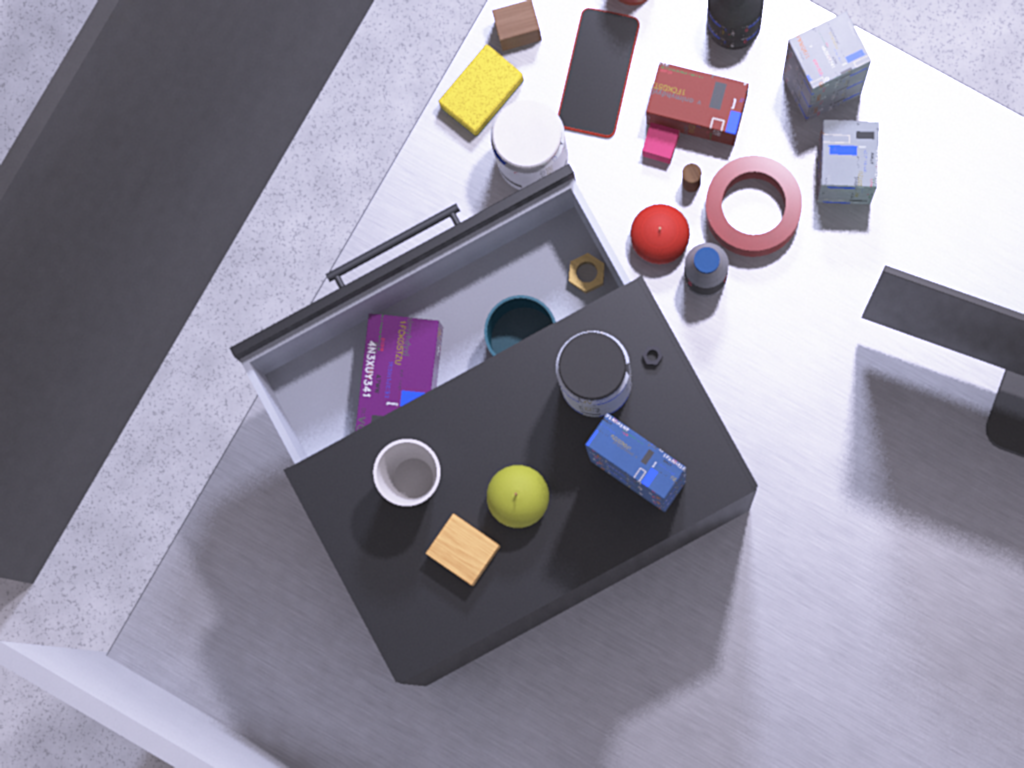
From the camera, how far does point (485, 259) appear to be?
3.306 metres

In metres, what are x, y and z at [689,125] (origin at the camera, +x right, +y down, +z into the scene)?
(0.211, -0.307, 3.423)

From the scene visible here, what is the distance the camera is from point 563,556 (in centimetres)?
310.6

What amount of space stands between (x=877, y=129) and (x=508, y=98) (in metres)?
0.455

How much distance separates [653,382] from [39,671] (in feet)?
2.373

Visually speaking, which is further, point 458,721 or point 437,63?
point 437,63

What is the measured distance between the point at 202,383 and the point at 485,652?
93.6 cm

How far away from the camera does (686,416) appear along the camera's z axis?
3.116 meters

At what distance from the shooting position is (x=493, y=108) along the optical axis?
346.3 cm

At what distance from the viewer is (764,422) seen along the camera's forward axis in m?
3.436

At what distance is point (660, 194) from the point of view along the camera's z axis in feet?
11.399

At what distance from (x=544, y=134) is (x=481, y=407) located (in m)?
0.385

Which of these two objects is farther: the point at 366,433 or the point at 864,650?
the point at 864,650

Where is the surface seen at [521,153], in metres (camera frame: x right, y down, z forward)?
(0.011, -0.267, 3.339)

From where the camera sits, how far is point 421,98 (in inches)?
165.05

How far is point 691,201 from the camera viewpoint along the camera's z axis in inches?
136.67

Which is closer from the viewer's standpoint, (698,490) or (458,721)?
(698,490)
